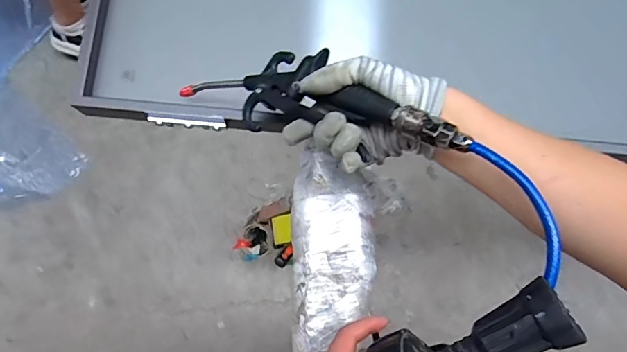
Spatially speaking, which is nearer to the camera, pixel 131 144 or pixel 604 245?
pixel 604 245

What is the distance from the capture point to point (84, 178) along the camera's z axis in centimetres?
137.9

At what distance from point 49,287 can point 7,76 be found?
2.318ft

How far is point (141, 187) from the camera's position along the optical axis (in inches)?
54.19

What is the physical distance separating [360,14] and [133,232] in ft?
3.40

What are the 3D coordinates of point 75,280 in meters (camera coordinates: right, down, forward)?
(-0.708, 0.311, 1.317)

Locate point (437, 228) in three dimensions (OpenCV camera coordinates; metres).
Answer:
(0.383, 0.161, 1.358)

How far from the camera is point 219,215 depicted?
4.479 feet

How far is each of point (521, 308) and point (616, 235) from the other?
8.1 cm

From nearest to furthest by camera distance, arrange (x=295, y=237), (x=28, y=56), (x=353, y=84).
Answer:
(x=353, y=84) < (x=295, y=237) < (x=28, y=56)

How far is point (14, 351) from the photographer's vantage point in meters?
1.25

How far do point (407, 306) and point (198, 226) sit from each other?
0.68 metres

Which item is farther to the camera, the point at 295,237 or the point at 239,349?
the point at 239,349

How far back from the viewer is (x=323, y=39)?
59.5 cm

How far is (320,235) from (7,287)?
1.22m

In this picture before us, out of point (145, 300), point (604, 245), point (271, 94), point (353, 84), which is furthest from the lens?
point (145, 300)

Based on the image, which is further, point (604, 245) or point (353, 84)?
point (353, 84)

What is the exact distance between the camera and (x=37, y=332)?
1.27m

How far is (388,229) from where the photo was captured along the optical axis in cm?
136.4

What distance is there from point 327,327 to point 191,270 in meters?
0.93

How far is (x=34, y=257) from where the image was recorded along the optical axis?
1317 millimetres

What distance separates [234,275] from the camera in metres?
1.33

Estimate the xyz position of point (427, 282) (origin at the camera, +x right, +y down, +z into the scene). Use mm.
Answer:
(351, 327, 1359)
